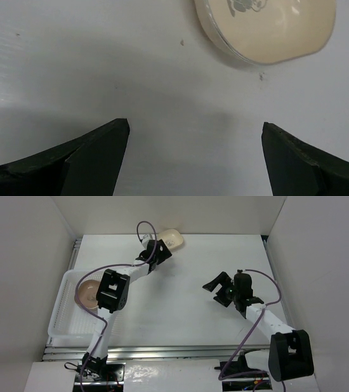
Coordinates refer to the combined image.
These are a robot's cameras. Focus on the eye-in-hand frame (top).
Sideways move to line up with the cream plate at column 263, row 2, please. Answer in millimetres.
right: 58 mm
